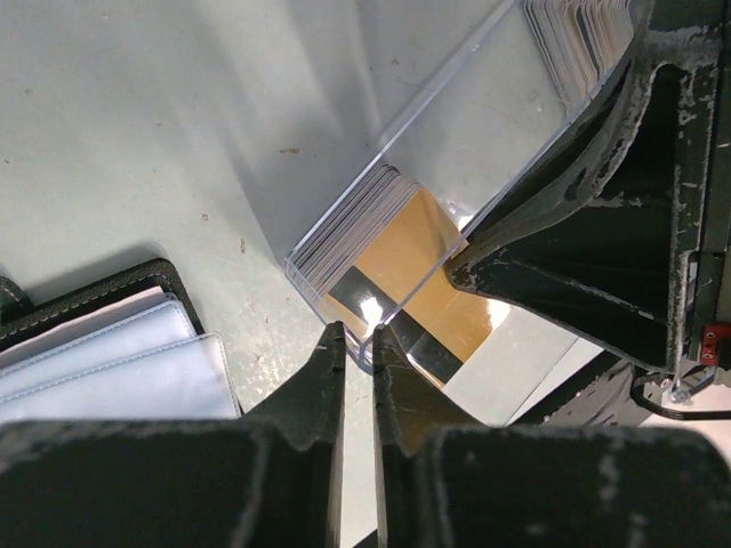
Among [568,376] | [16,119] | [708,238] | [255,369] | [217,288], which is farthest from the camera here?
[568,376]

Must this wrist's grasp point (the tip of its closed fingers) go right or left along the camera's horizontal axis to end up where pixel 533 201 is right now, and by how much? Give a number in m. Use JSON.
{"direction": "right", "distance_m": 0.051}

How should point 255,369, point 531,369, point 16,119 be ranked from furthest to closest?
point 531,369 > point 255,369 > point 16,119

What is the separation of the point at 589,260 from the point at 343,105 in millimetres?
96

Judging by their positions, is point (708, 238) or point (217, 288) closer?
point (708, 238)

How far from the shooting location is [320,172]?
0.18 meters

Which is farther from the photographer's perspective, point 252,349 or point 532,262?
point 252,349

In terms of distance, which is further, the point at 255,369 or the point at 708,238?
the point at 255,369

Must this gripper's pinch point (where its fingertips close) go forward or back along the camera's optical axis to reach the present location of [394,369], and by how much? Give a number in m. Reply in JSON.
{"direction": "back", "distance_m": 0.044}

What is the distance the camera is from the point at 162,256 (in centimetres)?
16.2

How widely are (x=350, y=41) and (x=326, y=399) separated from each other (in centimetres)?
12.3

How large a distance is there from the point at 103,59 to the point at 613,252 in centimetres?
14.9

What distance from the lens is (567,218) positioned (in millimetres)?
137

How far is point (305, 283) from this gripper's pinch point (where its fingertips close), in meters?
0.03

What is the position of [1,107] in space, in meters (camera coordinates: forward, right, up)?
(0.124, -0.092, 0.042)

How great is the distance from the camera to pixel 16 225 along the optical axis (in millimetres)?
137

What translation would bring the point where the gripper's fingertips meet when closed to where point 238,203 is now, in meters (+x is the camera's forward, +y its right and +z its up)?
(0.018, -0.042, 0.043)

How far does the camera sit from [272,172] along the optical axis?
16.8 centimetres

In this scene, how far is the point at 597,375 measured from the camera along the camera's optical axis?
369 mm

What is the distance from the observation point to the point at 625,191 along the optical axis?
0.11m

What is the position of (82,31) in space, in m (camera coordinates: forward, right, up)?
(0.125, -0.073, 0.062)

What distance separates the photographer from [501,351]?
289 mm

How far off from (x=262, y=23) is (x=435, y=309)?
116 mm

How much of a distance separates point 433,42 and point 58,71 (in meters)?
0.12

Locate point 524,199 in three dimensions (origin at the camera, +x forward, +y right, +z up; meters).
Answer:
(0.159, 0.052, 0.024)

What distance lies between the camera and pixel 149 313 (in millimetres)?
159
